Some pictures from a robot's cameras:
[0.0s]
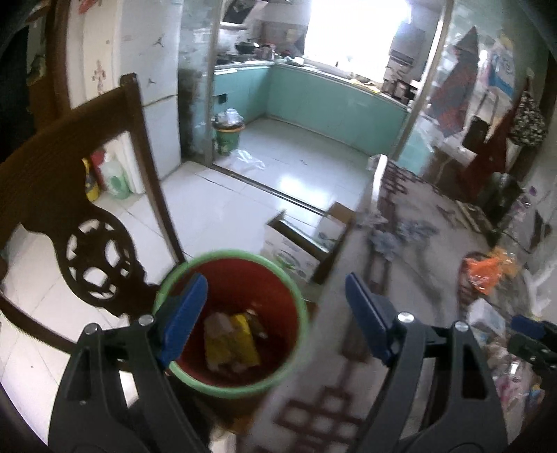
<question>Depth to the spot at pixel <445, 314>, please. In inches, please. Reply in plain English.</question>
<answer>Measured from the camera, the spot at pixel <445, 314> is 10.2 inches away.</answer>
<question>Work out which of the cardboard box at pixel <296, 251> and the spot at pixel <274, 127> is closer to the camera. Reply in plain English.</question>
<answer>Between the cardboard box at pixel <296, 251> and the spot at pixel <274, 127>, the lens is nearest to the cardboard box at pixel <296, 251>.</answer>
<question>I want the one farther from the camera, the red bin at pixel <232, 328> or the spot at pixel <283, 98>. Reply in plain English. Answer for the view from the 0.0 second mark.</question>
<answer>As for the red bin at pixel <232, 328> and the spot at pixel <283, 98>, the farther away is the spot at pixel <283, 98>.</answer>
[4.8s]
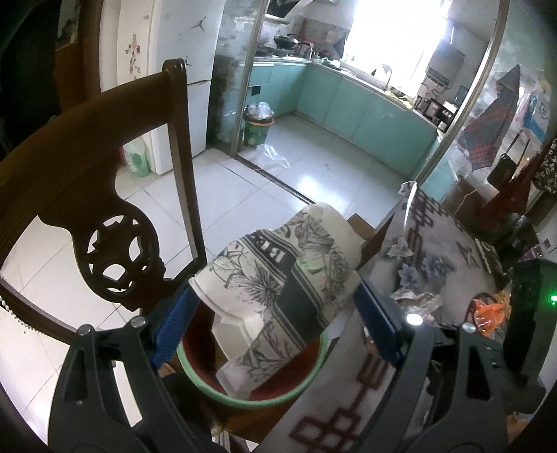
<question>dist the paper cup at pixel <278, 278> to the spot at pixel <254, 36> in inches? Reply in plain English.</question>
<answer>The distance separating the paper cup at pixel <278, 278> and the spot at pixel <254, 36> is roughly 57.9 inches.</answer>
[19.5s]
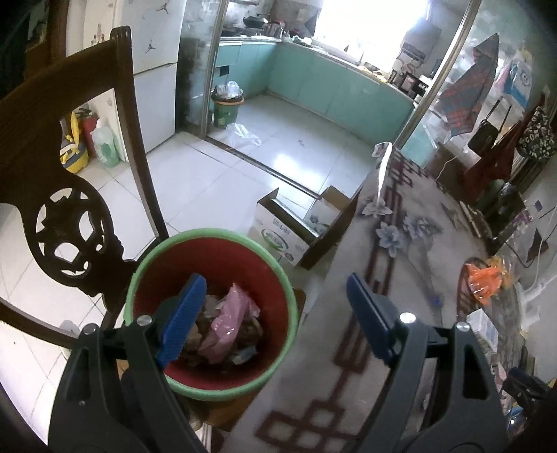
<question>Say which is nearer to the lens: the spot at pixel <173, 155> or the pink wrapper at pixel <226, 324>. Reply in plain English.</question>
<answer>From the camera's viewpoint, the closer of the spot at pixel <173, 155> and the pink wrapper at pixel <226, 324> is the pink wrapper at pixel <226, 324>.</answer>
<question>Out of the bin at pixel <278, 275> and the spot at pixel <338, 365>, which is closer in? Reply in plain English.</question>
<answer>The bin at pixel <278, 275> and the spot at pixel <338, 365> differ in depth, and the closer of them is the spot at pixel <338, 365>.</answer>
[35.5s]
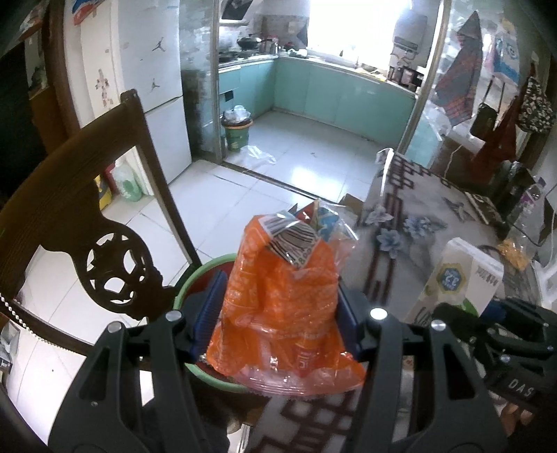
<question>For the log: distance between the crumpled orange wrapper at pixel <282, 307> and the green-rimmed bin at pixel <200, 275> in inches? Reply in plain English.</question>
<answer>A straight line from the crumpled orange wrapper at pixel <282, 307> to the green-rimmed bin at pixel <200, 275> would be 12.7 inches long.</answer>
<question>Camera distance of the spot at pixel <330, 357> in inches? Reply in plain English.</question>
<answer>The camera is separated from the spot at pixel <330, 357> by 3.7 inches.</answer>
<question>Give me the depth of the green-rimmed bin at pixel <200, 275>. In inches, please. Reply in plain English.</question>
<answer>As far as I can tell, the green-rimmed bin at pixel <200, 275> is 14.5 inches from the camera.</answer>
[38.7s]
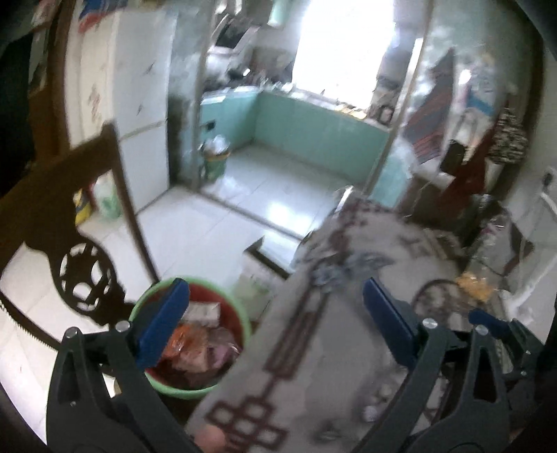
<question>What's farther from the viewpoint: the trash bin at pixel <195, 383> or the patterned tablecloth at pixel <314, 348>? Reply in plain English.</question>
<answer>For the trash bin at pixel <195, 383> versus the patterned tablecloth at pixel <314, 348>, the deeper object is the trash bin.</answer>
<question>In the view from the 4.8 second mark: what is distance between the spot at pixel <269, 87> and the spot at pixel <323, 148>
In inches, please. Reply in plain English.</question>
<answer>The spot at pixel <269, 87> and the spot at pixel <323, 148> sit about 33.0 inches from each other.</answer>
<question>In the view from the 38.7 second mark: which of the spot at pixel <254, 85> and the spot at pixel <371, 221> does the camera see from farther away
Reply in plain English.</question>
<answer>Between the spot at pixel <254, 85> and the spot at pixel <371, 221>, the more distant from the lens is the spot at pixel <254, 85>.</answer>
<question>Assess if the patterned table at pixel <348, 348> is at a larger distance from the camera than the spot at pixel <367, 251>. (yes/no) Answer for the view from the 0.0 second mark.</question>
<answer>No.</answer>
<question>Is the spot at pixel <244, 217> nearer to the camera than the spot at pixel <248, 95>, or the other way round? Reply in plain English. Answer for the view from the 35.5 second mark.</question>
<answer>Between the spot at pixel <248, 95> and the spot at pixel <244, 217>, the one closer to the camera is the spot at pixel <244, 217>.</answer>
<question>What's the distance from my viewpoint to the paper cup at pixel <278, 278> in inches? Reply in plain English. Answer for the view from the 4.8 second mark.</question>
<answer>The distance between the camera and the paper cup at pixel <278, 278> comes out to 3.8 inches.</answer>
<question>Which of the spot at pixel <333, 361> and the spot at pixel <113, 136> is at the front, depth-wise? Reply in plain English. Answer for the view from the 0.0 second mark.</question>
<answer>In the depth comparison of the spot at pixel <333, 361> and the spot at pixel <113, 136>, the closer one is the spot at pixel <333, 361>.</answer>
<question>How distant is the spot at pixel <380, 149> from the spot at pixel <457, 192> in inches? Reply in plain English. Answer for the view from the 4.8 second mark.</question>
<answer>The spot at pixel <457, 192> and the spot at pixel <380, 149> sit about 62.0 inches from each other.</answer>
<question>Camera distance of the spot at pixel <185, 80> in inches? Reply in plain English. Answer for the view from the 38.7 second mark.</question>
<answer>The distance from the camera to the spot at pixel <185, 80> is 47.5 inches.</answer>
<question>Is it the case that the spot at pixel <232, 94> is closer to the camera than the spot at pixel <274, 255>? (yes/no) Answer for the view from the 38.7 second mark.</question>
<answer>No.</answer>
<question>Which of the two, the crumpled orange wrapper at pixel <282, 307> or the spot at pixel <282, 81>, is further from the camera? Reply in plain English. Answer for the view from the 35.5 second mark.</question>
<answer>Out of the crumpled orange wrapper at pixel <282, 307> and the spot at pixel <282, 81>, the one further from the camera is the spot at pixel <282, 81>.</answer>
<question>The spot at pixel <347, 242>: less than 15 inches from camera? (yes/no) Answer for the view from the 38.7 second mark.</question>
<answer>No.</answer>
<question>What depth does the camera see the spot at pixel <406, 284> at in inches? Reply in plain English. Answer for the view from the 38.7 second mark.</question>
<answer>The camera sees the spot at pixel <406, 284> at a depth of 16.2 inches.</answer>
